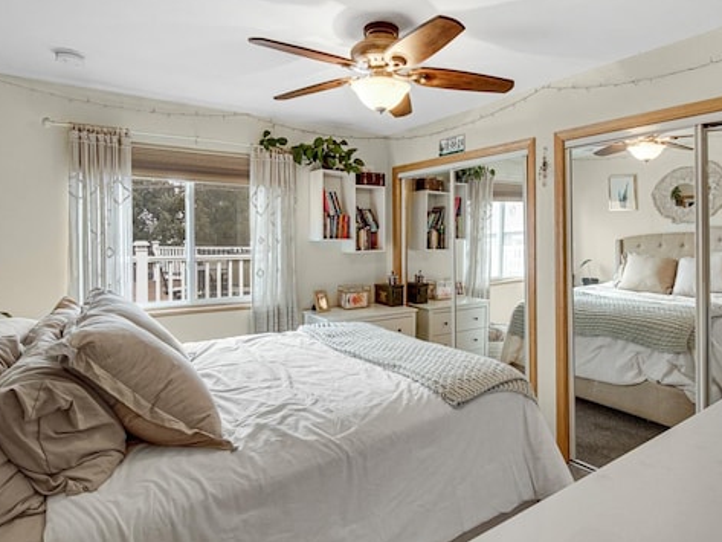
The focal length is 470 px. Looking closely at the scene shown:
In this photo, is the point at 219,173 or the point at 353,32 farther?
the point at 219,173

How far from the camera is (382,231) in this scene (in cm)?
449

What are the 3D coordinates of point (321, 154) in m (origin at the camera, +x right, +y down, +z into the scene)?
(-0.33, -0.99, 3.96)

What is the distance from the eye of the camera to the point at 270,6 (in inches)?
79.9

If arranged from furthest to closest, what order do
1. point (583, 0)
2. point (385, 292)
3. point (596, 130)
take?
point (385, 292)
point (596, 130)
point (583, 0)

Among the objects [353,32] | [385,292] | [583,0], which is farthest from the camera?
[385,292]

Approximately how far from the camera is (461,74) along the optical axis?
6.91 ft

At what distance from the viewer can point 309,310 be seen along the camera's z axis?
4170 millimetres

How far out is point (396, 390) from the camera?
1.85m

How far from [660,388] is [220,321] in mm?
3070

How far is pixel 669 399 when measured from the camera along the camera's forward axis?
8.15 ft

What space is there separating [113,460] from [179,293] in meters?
2.53

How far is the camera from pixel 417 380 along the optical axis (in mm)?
1942

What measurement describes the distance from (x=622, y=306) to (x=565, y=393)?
66 centimetres

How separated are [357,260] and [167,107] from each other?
202cm

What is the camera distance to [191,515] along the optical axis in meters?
1.24

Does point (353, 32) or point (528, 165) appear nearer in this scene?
point (353, 32)

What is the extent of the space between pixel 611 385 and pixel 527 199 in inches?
51.0

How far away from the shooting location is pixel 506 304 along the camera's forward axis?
347 cm

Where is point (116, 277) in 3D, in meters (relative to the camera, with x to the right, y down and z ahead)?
(-1.66, 0.04, 3.31)

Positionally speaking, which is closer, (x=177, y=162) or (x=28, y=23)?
(x=28, y=23)

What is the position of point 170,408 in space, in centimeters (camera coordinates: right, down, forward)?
(-56, 40, 143)

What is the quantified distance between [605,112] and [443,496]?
228 cm
